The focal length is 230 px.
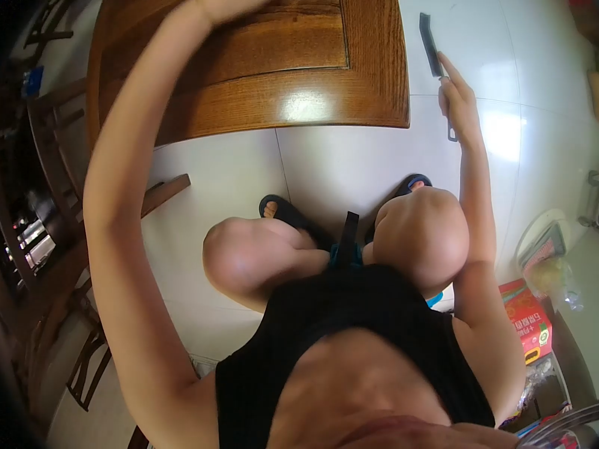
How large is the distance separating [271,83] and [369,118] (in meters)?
0.093

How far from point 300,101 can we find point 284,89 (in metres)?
0.019

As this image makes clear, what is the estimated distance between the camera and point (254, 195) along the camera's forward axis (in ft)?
2.363

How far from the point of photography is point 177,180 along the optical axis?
72.2cm

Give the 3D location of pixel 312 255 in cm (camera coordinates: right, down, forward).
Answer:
(2.6, 6.2, 46.3)

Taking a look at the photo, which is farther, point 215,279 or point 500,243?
point 500,243

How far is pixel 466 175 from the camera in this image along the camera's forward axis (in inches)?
10.82

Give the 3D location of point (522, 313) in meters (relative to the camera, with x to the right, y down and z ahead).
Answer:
(0.961, 0.401, 0.580)

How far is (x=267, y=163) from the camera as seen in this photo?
677mm

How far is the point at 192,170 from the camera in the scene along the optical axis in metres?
0.751

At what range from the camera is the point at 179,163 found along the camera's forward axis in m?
0.757

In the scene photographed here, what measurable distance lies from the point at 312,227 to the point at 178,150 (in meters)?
0.576

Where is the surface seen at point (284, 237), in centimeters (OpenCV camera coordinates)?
(-2.7, 2.4, 41.5)

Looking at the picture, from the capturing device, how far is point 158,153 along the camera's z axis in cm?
77.0

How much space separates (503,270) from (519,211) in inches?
11.12

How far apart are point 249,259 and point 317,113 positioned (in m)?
0.224

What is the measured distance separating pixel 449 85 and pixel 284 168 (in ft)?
1.672

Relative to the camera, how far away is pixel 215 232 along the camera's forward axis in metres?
0.345

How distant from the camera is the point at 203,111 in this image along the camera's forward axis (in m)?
0.199
